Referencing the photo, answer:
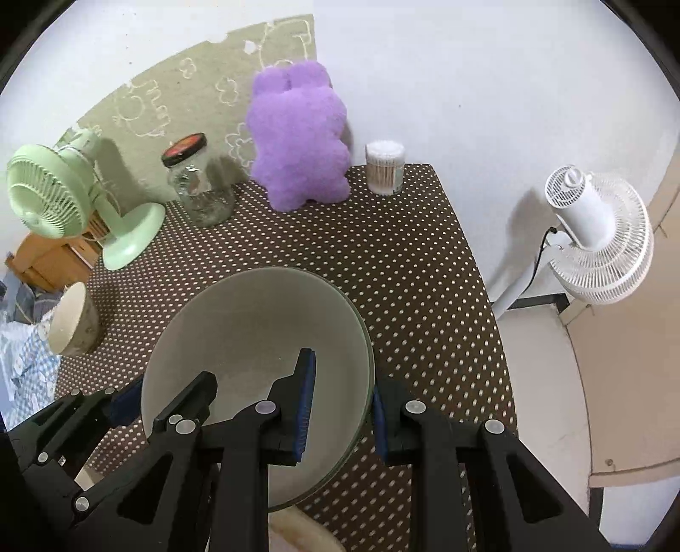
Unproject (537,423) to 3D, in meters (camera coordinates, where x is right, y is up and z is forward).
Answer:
(0.799, -0.532, 0.716)

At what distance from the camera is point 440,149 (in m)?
0.400

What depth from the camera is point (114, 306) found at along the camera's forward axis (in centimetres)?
31.4

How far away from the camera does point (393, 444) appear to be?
0.066 metres

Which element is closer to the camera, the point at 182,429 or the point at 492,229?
the point at 182,429

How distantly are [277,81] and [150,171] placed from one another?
319mm

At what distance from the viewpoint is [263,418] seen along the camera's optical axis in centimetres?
7.2

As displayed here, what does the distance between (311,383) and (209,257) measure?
1.008 feet

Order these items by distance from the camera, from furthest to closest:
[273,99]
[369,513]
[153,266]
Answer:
[153,266], [273,99], [369,513]

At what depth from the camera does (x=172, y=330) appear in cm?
12.9

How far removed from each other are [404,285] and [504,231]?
489 millimetres

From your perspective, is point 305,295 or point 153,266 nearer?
point 305,295

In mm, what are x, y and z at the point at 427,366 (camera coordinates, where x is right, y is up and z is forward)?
(86, -73, 234)

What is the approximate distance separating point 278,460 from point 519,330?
1.193m

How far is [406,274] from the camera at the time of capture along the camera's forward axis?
292 millimetres

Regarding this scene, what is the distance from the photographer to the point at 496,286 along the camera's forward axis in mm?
805

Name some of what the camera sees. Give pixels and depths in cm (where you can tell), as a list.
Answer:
- dotted brown table [404,276]: 29.1 cm
- green desk fan [55,195]
- purple plush [298,136]: 28.7 cm
- cotton swab tub [385,168]: 32.7 cm
- glass jar [200,187]
- patterned plate [298,531]

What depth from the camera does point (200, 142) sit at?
10.79 inches
